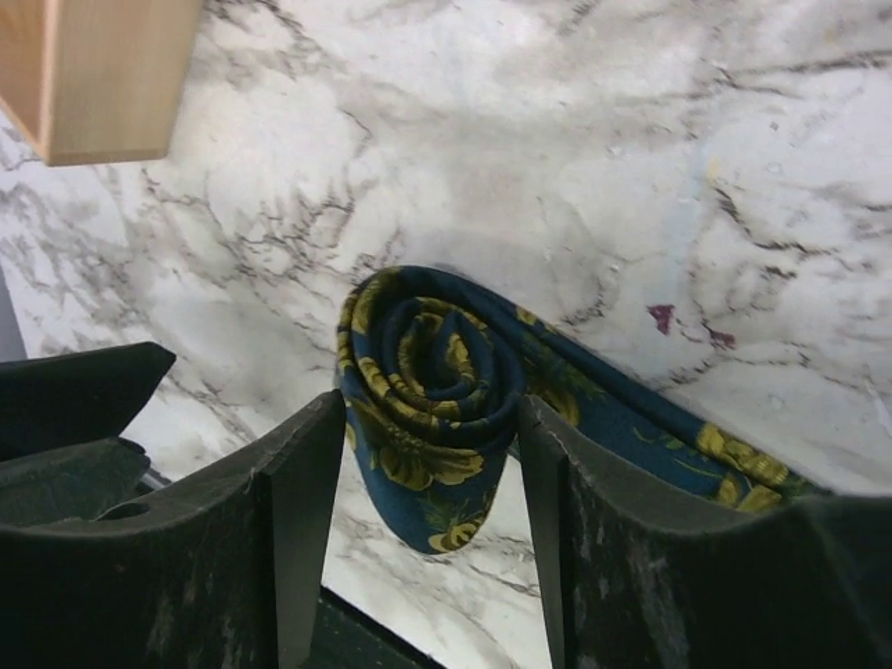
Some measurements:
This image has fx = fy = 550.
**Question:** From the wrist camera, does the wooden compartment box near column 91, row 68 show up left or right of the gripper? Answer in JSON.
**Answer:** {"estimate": "left"}

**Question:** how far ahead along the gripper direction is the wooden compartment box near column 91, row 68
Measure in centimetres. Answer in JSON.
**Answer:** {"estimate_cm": 13.4}

